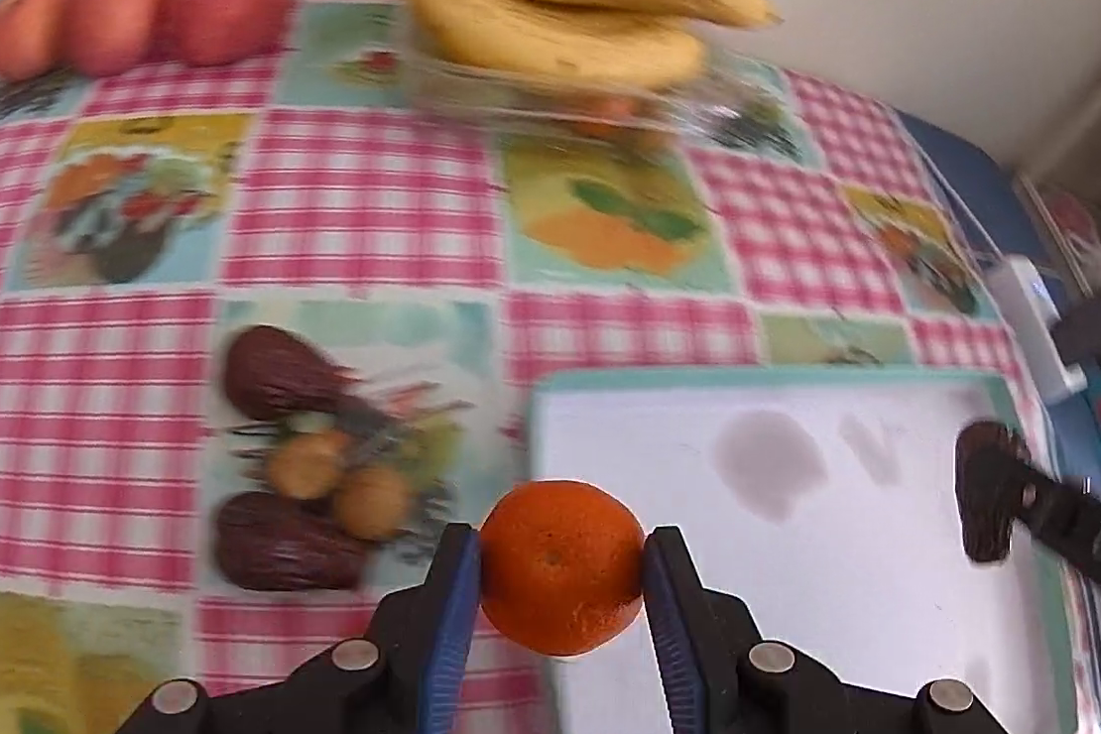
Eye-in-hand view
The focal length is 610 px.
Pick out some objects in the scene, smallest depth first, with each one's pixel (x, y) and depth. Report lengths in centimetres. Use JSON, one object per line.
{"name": "dark brown date", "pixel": [265, 541], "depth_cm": 17.3}
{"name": "small brown round fruit", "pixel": [305, 467], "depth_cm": 19.4}
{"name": "small brown round fruit", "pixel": [373, 503], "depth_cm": 19.4}
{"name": "dark brown date", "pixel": [270, 372], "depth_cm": 19.8}
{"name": "clear plastic container", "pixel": [718, 103], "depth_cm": 27.9}
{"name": "white power strip", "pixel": [1022, 296], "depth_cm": 36.9}

